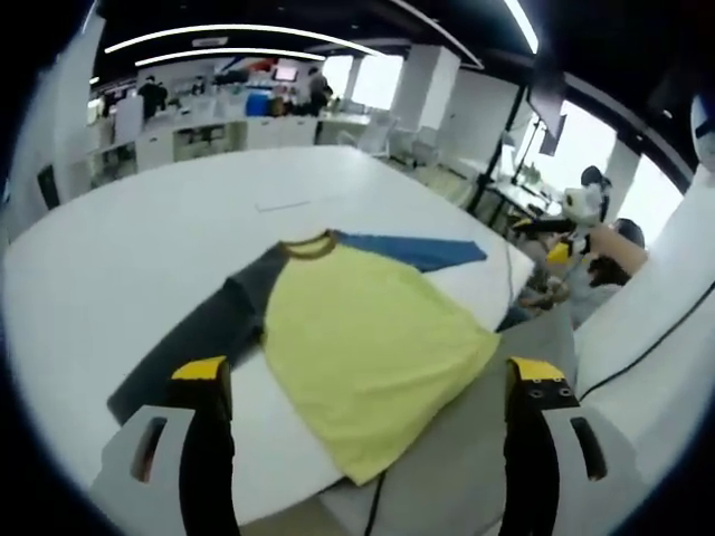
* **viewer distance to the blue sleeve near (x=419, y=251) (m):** 0.579
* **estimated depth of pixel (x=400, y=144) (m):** 3.423
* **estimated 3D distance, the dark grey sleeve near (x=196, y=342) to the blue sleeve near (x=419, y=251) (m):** 0.512
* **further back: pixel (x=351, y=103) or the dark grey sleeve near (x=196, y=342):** pixel (x=351, y=103)
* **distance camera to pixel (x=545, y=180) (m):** 2.752
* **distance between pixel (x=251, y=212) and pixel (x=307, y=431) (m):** 0.514
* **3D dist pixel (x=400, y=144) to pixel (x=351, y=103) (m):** 1.438
